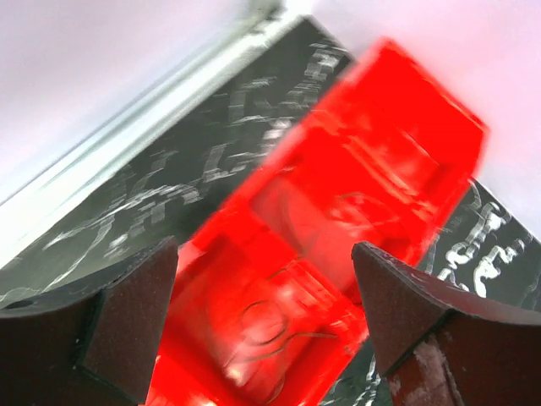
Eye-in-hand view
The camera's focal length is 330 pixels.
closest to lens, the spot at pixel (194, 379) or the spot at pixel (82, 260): The spot at pixel (194, 379).
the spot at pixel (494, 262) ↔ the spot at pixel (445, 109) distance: 196 millimetres.
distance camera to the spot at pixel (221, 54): 412 millimetres.
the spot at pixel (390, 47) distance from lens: 325 millimetres.
